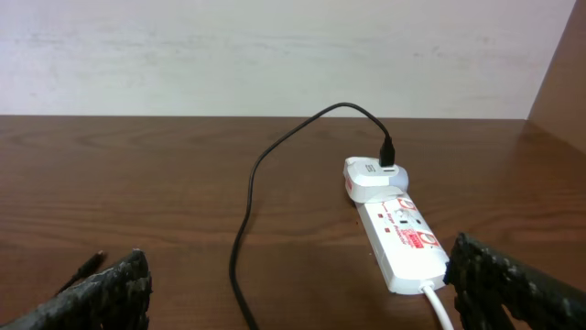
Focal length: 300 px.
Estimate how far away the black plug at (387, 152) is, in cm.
34.8
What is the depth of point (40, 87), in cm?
56.9
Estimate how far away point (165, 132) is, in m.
0.548
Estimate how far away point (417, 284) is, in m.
0.263
